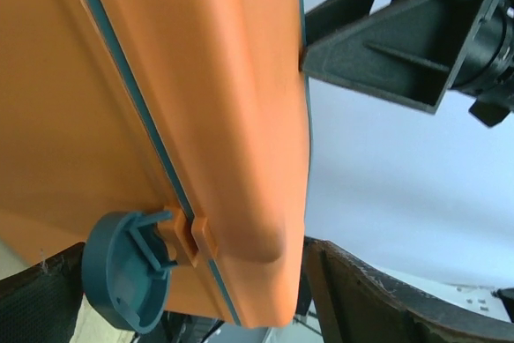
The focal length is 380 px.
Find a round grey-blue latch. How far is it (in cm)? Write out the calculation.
Location: (127, 264)
Edge pixels: (128, 213), (131, 330)
Size in the image = sqrt((131 - 128)**2 + (330 - 213)**2) = 117 px
Real size ~ 3.8 cm
Distance = focal length * real size / size in the image = 380 * 3.8 / 117 = 12.3 cm
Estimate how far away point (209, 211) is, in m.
0.128
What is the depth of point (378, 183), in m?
0.675
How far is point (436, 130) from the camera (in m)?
0.603
